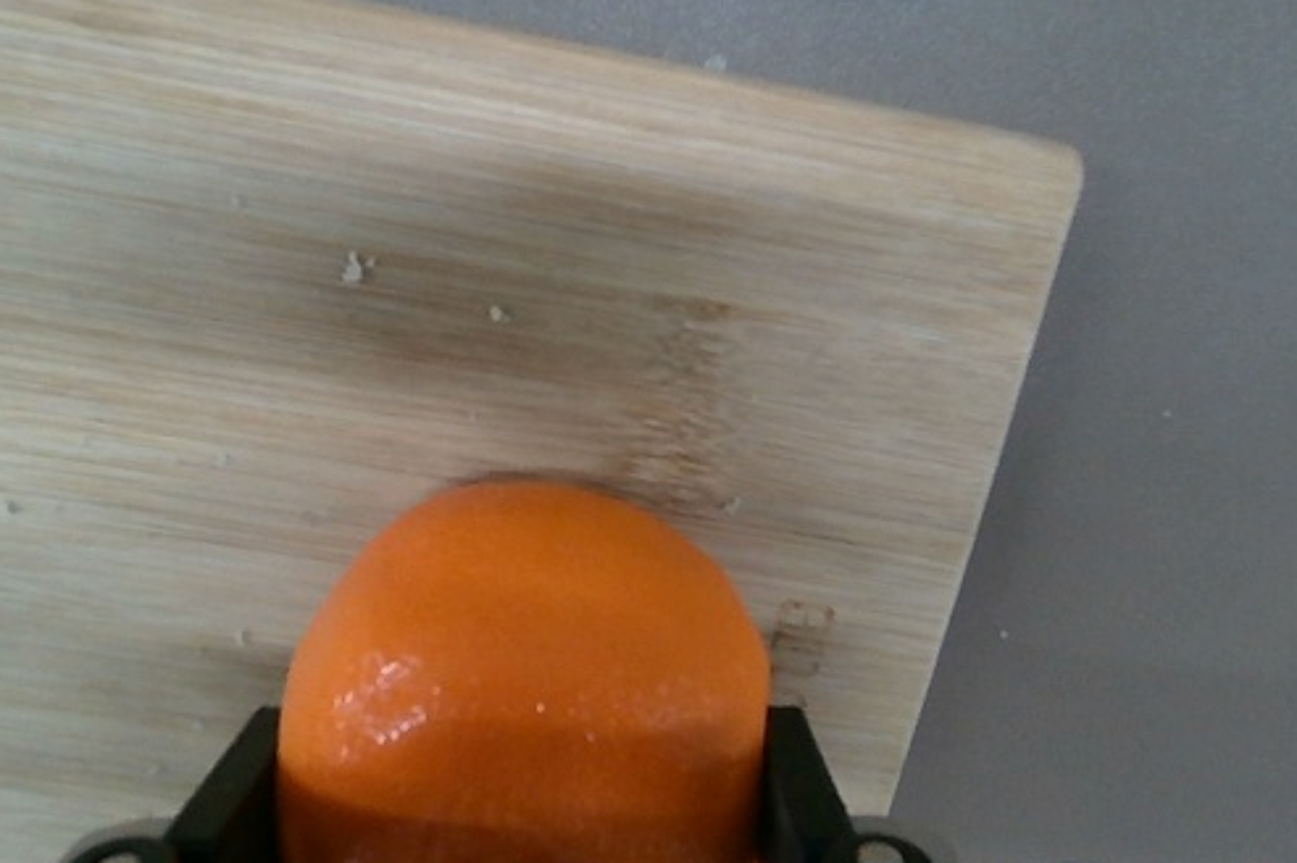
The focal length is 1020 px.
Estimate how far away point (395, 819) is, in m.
0.123
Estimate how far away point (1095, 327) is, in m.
0.179
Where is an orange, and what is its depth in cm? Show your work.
Position in the image: (522, 714)
Edge pixels: (280, 732), (761, 732)
Apparent size = 761 − 280 = 481 px
Physical size ≈ 6.4 cm
Distance from the camera = focal length × physical size / apparent size = 1020 × 6.4 / 481 = 13.6 cm
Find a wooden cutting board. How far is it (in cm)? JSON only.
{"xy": [153, 272], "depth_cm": 15.9}
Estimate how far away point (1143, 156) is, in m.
0.171
